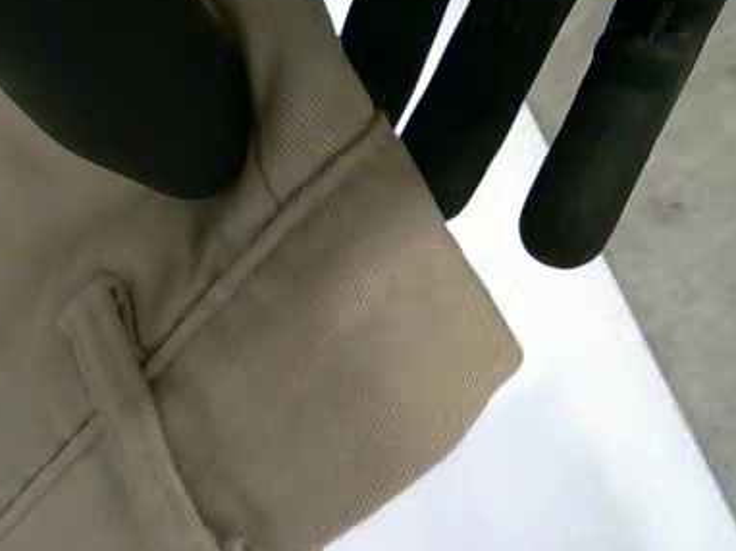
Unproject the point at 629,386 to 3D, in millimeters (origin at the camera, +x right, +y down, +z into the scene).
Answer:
(212, 90, 632)

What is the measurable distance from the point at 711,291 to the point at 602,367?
130 mm

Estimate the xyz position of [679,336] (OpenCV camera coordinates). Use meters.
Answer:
(0.272, 0.053, 0.680)

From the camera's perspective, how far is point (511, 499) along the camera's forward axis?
0.456 m

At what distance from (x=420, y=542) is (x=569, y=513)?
14.3 centimetres

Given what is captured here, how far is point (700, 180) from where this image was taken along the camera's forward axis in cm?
64.8

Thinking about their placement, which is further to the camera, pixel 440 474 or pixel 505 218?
pixel 505 218

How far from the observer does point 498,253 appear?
56.8 cm

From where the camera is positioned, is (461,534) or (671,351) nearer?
(461,534)

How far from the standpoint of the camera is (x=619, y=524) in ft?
1.742

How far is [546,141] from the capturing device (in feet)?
2.378

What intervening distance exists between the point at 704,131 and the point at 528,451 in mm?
329

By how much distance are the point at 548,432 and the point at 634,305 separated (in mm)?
234

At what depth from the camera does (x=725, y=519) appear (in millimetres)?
659

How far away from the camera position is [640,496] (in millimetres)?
568

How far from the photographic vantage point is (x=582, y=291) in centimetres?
64.3

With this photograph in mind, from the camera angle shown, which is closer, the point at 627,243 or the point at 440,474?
the point at 440,474
